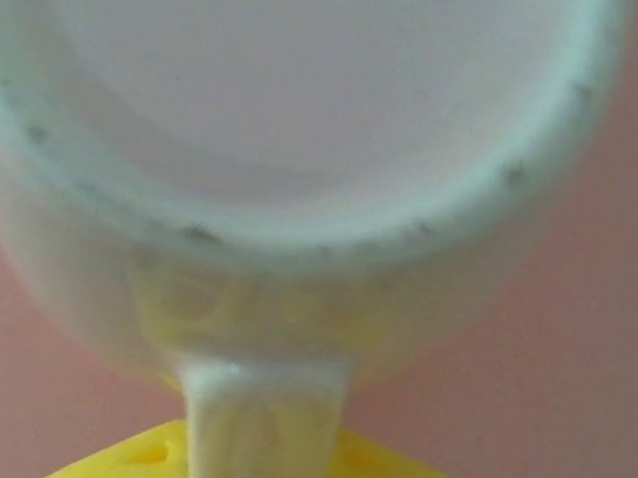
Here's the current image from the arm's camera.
How far into the scene is the point at <355, 415>, counting from the camera (m)? No need to be exact.
0.14m
Check if the point at <119, 298> is closer to camera than the point at <578, 423>. Reply YES or NO.
YES
what is distance of the point at <203, 128> to the camera
(Unit: m) No need to be exact.
0.06m
From the camera's point of view, is the point at <150, 320> more than 0.045m away? Reply YES or NO.
YES
Next, the distance between the point at <150, 320> and the point at <597, 205>. (Unit: m) No need to be exact.
0.12m
Work out how far the point at <597, 205> is from the camera's viewpoint. (Unit: m) No need to be exact.
0.16m
How far away does the point at <159, 159> sit from the point where this was shot (m)? No need to be exact.
0.06m
Distance of the point at <578, 423> relative to the point at <203, 128> (m)? No need to be exact.
0.12m
